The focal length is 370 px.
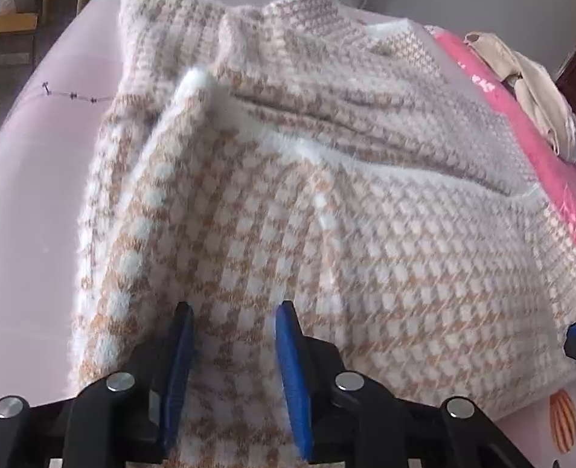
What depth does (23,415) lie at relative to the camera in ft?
0.179

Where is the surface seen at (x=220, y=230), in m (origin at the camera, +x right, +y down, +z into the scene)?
(-0.029, -0.002, 0.158)

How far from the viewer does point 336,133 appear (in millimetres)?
241

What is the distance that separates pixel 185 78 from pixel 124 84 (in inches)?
1.48

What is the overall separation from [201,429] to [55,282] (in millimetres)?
85

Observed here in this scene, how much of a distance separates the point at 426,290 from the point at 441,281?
12 mm

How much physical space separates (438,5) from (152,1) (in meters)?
2.218

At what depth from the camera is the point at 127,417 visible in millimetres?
64

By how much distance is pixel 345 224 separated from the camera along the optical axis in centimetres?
18.7

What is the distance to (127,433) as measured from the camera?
0.197 ft

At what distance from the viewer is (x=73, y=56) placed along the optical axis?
0.214 m

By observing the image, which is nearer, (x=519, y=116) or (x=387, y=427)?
(x=387, y=427)

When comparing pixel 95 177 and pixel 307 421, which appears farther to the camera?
pixel 95 177

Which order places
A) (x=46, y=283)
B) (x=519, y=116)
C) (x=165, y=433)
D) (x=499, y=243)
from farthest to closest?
(x=519, y=116), (x=499, y=243), (x=46, y=283), (x=165, y=433)

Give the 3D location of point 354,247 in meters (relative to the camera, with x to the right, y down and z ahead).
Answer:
(0.033, 0.007, 0.182)

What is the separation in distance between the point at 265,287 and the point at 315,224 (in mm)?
44

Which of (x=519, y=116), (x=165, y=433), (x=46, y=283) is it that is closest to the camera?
(x=165, y=433)

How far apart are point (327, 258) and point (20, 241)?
0.140m

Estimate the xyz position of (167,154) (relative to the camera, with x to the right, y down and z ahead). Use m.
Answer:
(-0.050, -0.033, 0.146)

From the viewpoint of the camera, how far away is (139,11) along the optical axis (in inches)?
9.37

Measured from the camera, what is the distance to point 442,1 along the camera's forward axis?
1.791 m

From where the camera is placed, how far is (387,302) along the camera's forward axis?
6.84 inches

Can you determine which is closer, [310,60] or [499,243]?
[499,243]
